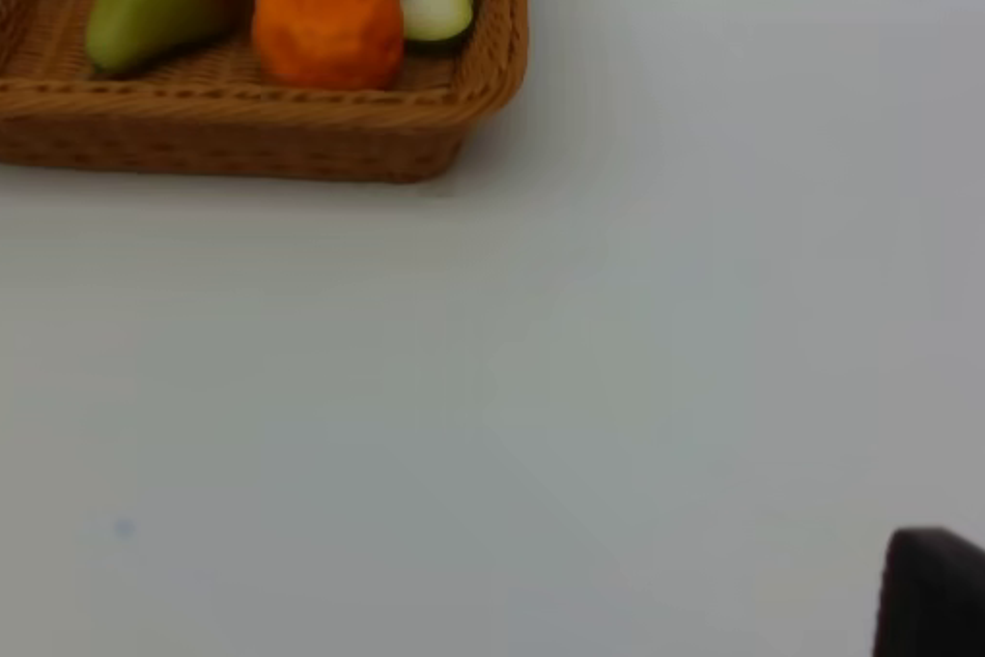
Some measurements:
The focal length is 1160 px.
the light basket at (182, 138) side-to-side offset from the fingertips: 4 inches left
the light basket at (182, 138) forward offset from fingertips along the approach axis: 17 inches
